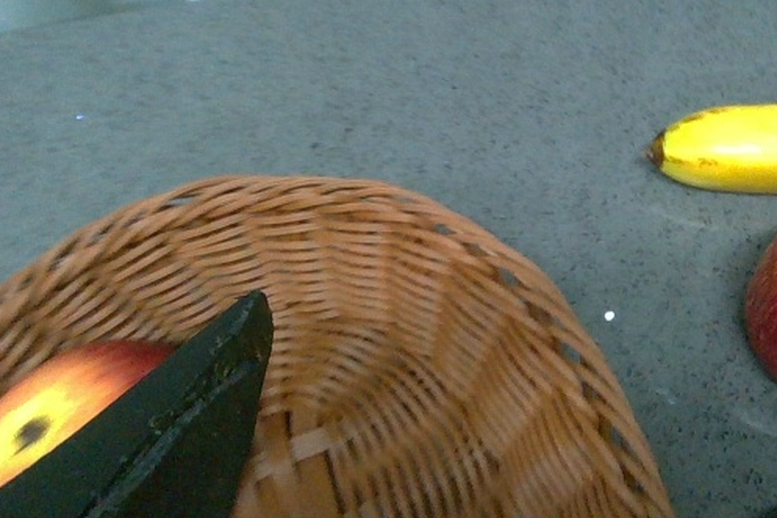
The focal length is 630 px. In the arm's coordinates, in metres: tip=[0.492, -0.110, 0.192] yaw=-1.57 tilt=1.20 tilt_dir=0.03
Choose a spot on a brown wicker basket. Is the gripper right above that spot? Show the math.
Brown wicker basket: at (441, 396)
Spot straight below the gripper: (508, 487)
Offset right in the image ≈ -0.024 m
Offset up in the image ≈ 0.033 m
Image right, in the arm's axes = (cos(yaw), sin(yaw)) = (cos(-1.57), sin(-1.57)) = (0.001, -1.000)
Image up, in the arm's axes = (-sin(yaw), cos(yaw)) = (1.000, 0.001)
Move = offset right × image right + offset up × image up = -0.024 × (0.001, -1.000) + 0.033 × (1.000, 0.001) = (0.033, 0.024) m
Goal = tip + move = (0.492, -0.110) + (0.033, 0.024) = (0.525, -0.086) m
Length of the move = √(0.033² + 0.024²) = 0.041 m
Lined up (within 0.02 m)? 0.041 ≥ 0.02, so no
